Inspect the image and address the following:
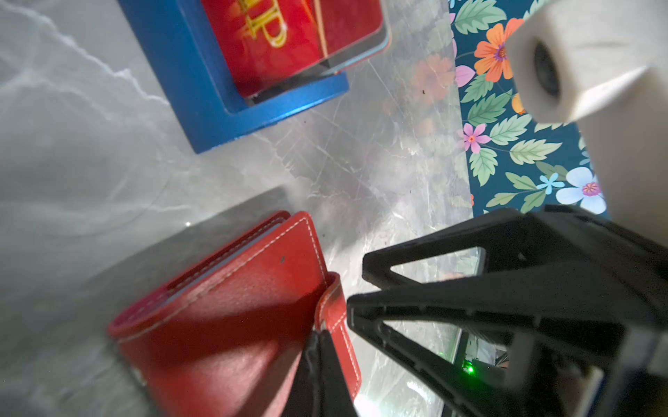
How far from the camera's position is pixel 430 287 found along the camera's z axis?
0.078m

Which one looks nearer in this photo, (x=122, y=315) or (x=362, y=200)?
(x=122, y=315)

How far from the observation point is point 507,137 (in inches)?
18.12

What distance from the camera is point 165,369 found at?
0.214ft

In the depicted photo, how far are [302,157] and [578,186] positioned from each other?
1.856 ft

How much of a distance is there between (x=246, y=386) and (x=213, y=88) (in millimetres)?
93

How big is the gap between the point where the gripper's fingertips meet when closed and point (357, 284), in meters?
0.072

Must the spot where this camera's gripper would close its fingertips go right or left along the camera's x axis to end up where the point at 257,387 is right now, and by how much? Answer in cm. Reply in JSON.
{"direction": "left", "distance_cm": 2.4}

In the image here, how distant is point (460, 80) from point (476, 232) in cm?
48.7

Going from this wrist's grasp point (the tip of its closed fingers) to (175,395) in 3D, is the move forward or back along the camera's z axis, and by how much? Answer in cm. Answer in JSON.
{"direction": "back", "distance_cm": 2.8}

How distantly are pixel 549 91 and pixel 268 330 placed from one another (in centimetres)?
12.0

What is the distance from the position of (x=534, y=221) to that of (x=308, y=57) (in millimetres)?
107

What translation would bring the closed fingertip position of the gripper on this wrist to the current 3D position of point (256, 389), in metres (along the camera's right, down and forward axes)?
(-0.024, 0.010, -0.012)

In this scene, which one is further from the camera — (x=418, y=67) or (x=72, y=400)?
(x=418, y=67)

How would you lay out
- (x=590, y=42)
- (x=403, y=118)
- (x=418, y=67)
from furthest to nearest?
(x=418, y=67), (x=403, y=118), (x=590, y=42)

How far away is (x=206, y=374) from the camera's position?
0.236ft

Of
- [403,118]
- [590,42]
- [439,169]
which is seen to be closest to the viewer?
[590,42]

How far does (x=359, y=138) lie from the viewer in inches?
6.73

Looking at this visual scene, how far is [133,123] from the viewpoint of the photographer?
2.85 inches

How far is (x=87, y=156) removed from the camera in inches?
2.55

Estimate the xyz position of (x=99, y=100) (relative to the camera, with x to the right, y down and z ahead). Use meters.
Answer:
(-0.065, -0.029, 0.067)

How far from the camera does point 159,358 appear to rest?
0.064 metres

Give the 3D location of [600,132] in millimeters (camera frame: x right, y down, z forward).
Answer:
(93, -24, 78)

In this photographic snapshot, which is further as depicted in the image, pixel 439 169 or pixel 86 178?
pixel 439 169

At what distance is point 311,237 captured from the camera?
10.2 centimetres

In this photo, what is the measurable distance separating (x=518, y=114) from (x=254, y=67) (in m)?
0.544

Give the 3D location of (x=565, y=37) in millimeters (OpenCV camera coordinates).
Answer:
(64, -43, 62)
